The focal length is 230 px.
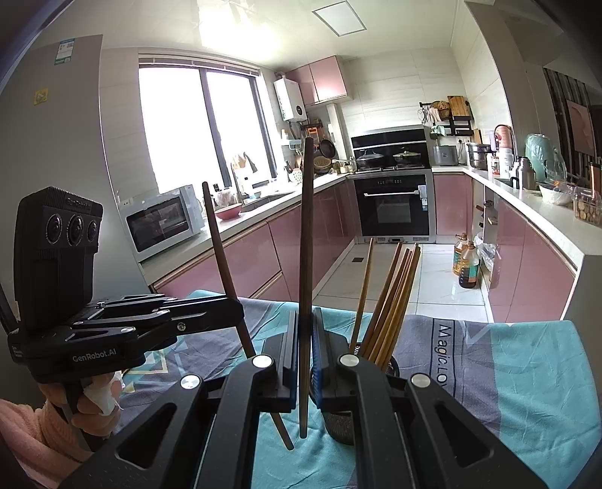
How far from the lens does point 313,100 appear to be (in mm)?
2246

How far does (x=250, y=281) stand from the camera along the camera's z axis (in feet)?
3.718

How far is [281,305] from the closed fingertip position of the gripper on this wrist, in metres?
0.347

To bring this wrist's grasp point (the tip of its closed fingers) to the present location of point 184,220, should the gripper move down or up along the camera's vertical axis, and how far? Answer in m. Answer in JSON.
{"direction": "up", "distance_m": 0.220}

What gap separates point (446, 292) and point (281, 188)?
167.8 cm

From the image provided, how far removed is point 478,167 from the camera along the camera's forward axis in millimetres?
1385

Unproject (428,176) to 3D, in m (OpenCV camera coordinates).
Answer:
(1.199, -0.794, 1.863)

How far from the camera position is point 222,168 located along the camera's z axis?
176.0 cm

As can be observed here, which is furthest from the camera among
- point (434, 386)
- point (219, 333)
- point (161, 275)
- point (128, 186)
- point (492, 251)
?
point (492, 251)

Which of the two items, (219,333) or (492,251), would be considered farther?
(492,251)

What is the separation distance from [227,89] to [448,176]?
2.271 metres

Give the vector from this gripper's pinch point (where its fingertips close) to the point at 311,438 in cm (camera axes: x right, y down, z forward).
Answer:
(1.0, 17.4, 8.3)

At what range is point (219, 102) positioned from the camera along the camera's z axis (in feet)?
5.402

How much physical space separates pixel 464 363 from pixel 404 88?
2.873 m

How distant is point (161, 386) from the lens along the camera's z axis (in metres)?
0.313

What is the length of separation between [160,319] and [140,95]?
1622 millimetres

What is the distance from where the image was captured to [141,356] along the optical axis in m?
0.103

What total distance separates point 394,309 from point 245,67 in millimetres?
2593

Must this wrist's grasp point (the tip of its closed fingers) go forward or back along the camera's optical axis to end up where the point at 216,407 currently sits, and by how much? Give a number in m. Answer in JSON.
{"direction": "back", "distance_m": 0.065}

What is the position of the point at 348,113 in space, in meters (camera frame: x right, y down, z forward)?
(0.572, -1.815, 2.387)

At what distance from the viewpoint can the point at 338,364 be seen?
7.6 cm

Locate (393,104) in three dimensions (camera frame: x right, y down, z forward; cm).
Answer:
(106.4, -182.3, 208.5)

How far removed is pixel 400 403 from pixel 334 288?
1808mm

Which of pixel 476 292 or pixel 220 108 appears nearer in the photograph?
pixel 476 292

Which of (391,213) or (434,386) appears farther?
(391,213)

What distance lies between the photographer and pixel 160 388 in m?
0.308

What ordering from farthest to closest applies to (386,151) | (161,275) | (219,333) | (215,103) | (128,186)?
(386,151) → (215,103) → (128,186) → (161,275) → (219,333)
